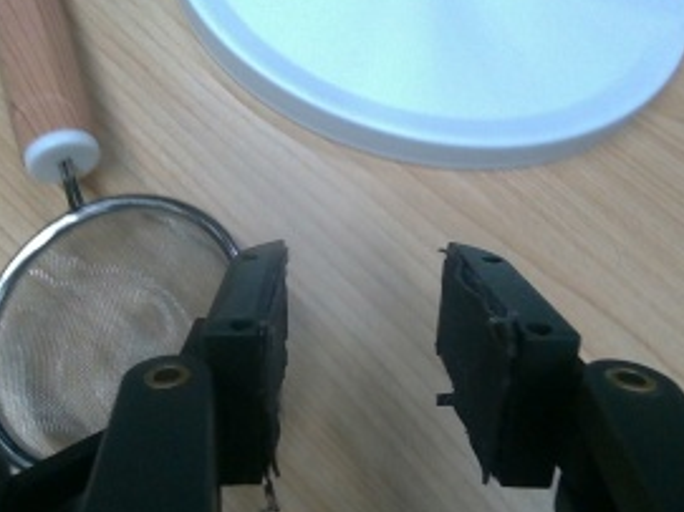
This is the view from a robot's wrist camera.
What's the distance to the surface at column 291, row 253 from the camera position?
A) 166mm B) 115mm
A

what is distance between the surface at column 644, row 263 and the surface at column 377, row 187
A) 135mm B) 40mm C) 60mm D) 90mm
D

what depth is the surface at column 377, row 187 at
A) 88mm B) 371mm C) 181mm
C

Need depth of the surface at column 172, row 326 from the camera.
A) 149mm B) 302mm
A

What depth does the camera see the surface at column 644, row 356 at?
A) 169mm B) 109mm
A

